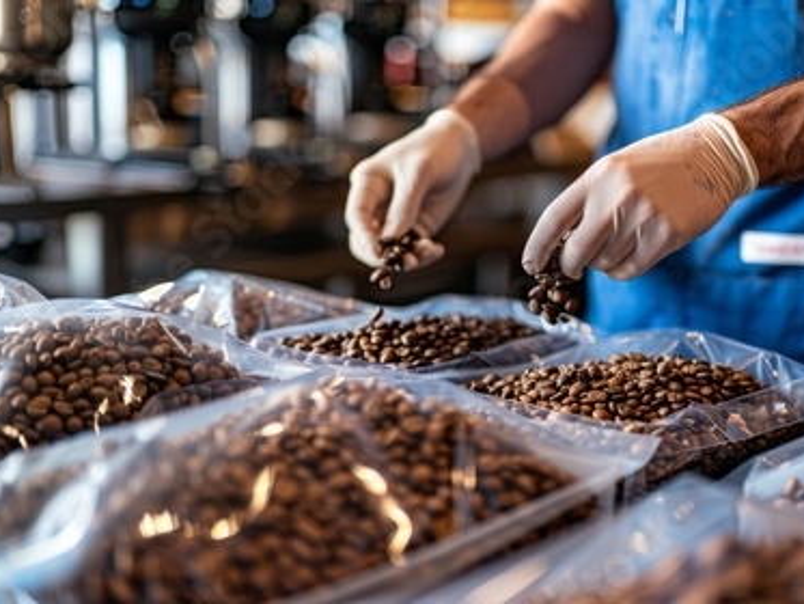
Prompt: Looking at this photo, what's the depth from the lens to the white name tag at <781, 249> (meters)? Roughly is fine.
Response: 1.45 meters

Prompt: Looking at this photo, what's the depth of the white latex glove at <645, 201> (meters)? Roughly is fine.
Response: 1.24 meters

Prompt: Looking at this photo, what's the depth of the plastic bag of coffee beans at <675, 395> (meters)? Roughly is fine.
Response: 1.18 meters

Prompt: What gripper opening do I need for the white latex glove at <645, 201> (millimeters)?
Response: 81 millimeters

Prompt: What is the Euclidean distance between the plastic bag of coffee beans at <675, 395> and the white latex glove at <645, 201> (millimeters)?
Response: 143 millimeters

